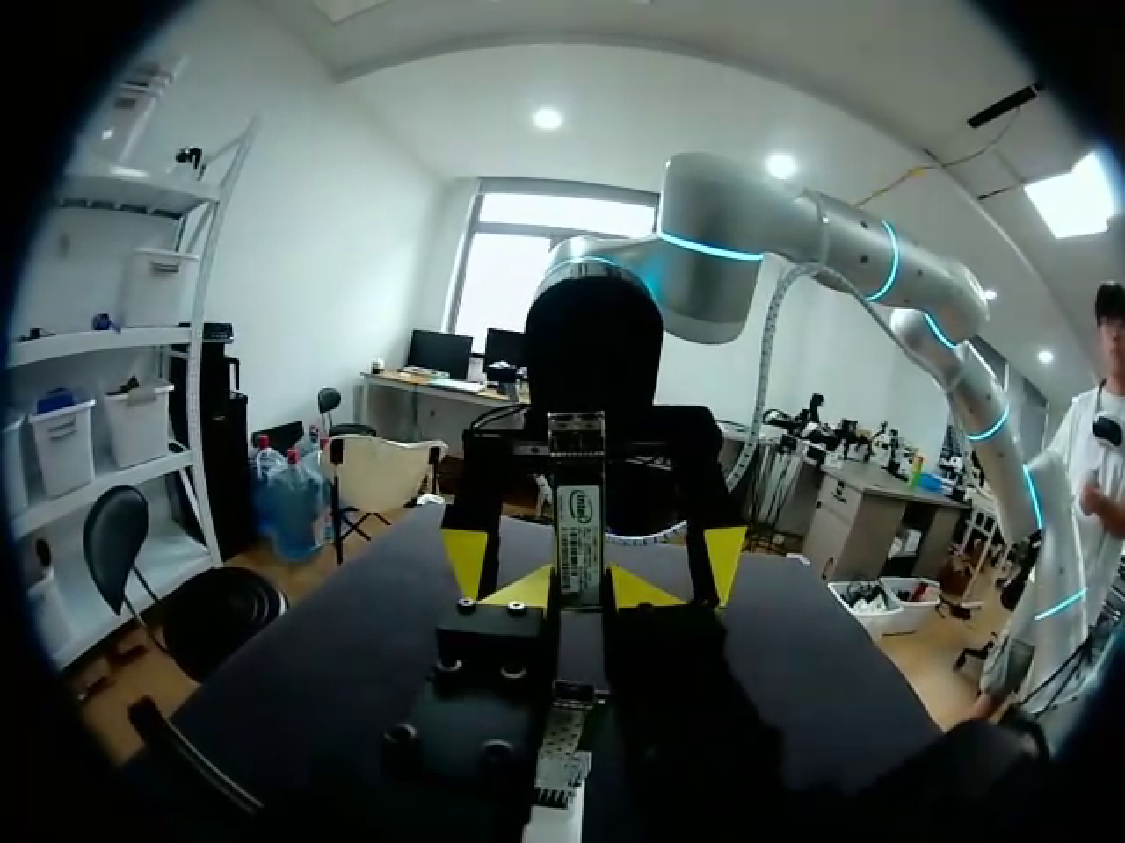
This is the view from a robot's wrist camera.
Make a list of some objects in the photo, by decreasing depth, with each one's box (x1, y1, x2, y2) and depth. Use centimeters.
1. black computer monitor: [406, 330, 473, 379]; 293.9 cm
2. black computer monitor: [483, 328, 524, 367]; 273.7 cm
3. wooden desk: [360, 371, 527, 407]; 235.7 cm
4. gray cabinet: [802, 476, 905, 581]; 141.0 cm
5. beige chair: [320, 434, 448, 564]; 118.8 cm

